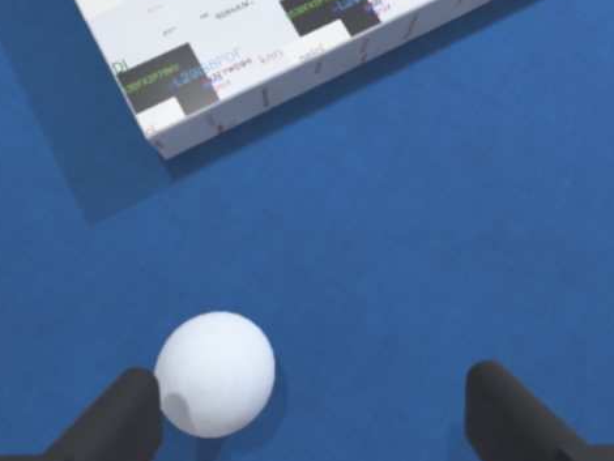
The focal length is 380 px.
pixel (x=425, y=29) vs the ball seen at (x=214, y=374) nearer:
ball seen at (x=214, y=374)
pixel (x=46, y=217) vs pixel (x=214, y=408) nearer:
pixel (x=214, y=408)
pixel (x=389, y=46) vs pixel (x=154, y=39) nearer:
pixel (x=154, y=39)
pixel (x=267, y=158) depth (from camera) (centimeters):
16
